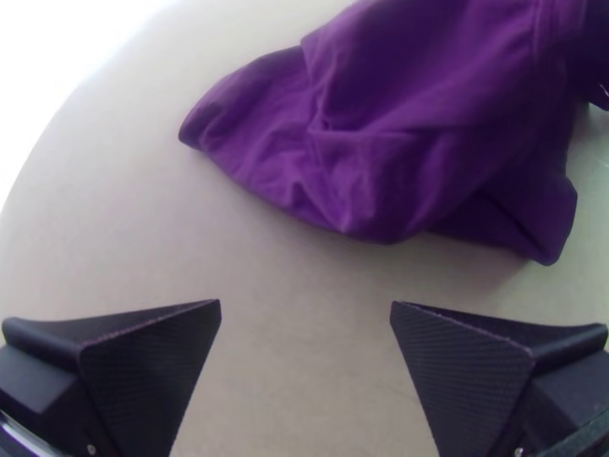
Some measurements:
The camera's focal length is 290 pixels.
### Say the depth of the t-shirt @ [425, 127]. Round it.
12 cm

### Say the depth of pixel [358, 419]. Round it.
16 cm

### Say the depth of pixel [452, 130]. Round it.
12 cm

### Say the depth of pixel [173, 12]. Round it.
29 cm

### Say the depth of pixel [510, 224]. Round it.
16 cm

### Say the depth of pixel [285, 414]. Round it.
17 cm

